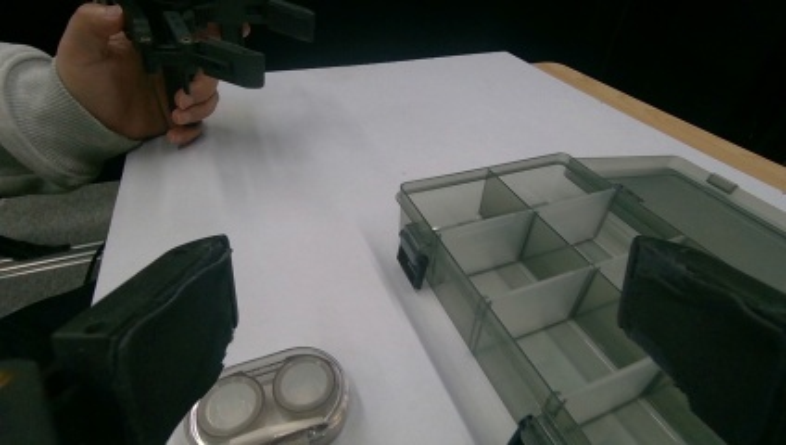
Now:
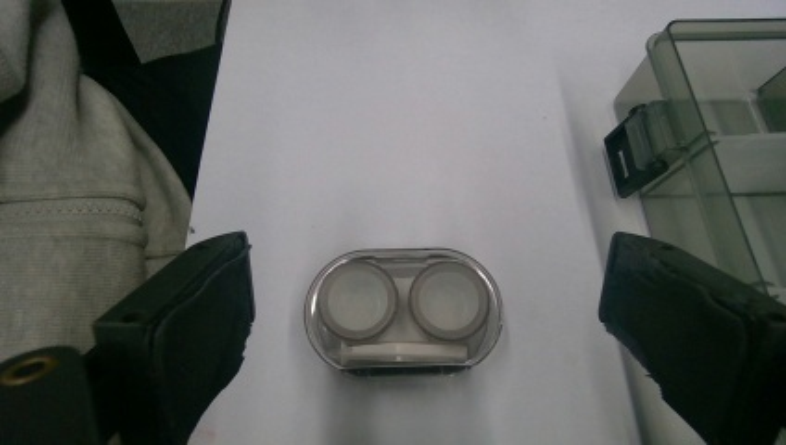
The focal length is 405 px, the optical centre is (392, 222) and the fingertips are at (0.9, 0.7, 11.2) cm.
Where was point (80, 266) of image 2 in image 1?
out of view
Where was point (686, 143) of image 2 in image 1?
[429, 241]
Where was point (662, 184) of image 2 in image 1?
[432, 271]
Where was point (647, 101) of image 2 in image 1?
[404, 225]
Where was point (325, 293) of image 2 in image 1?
[203, 409]
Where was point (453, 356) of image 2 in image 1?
[314, 422]
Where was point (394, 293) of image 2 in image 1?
[260, 391]
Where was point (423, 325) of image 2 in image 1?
[286, 406]
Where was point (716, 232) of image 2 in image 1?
[470, 299]
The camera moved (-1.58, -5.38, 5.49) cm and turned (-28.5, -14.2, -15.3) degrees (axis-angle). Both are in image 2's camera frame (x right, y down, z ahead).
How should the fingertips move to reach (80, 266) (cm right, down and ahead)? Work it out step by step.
In image 1: out of view, so can't triangulate
Estimated depth ≈ 16.8 cm
Right of the camera ≈ -13.1 cm
Down from the camera ≈ 1.8 cm
Offset = (right, down, depth) - fingertips = (-13.1, 1.8, 16.8) - (0.9, 0.7, 11.2) = (-14.0, 1.1, 5.6) cm
Between the fingers? no
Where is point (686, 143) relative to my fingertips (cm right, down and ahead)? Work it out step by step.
In image 1: (429, 241)
Lens distortion: small
Without the rotation = (429, 241) rotated by (28.5, 14.2, 15.3) degrees = (568, 49)
Parallax in x = 568 - 686 = -118 px
Pixels from centre = 568 - 392 = 176 px
Depth = (focal length × move right - pixels from centre × move ahead) / parallax = (405 × (-1.58) - 176 × 5.49) / (-118) = (-639.9 - 966.24) / (-118) = -1606.14 / (-118) = 13.6 cm
Right of the camera = (x - centre x) × depth / focal length = (686 - 392) × 13.6 / 405 = 9.9 cm
Down from the camera = (y - centre y) × depth / focal length = (143 - 222) × 13.6 / 405 = -2.7 cm
Offset = (right, down, depth) - fingertips = (9.9, -2.7, 13.6) - (0.9, 0.7, 11.2) = (9.0, -3.4, 2.4) cm
Between the fingers? no
